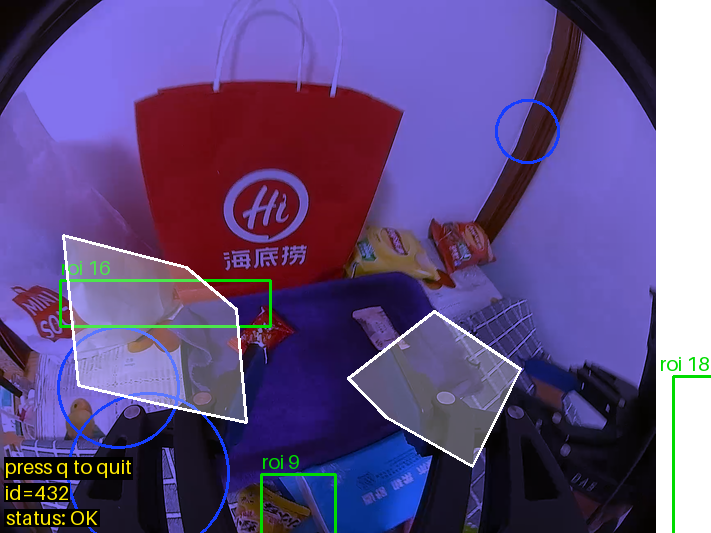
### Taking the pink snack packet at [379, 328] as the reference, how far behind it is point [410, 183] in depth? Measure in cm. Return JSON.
{"answer_cm": 8.8}

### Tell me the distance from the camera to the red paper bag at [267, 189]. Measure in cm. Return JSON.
{"answer_cm": 21.8}

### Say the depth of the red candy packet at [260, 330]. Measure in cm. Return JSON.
{"answer_cm": 28.8}

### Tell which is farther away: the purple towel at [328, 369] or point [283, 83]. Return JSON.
{"answer": "purple towel at [328, 369]"}

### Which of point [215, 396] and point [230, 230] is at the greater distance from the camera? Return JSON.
{"answer": "point [230, 230]"}

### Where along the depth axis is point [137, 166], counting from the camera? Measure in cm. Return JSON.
{"answer_cm": 21.7}

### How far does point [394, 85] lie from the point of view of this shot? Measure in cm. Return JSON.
{"answer_cm": 25.5}

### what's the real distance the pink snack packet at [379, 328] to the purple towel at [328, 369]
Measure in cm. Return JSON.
{"answer_cm": 8.7}

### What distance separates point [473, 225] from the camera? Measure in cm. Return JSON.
{"answer_cm": 53.0}

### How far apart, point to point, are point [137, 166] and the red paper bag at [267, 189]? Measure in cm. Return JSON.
{"answer_cm": 17.7}

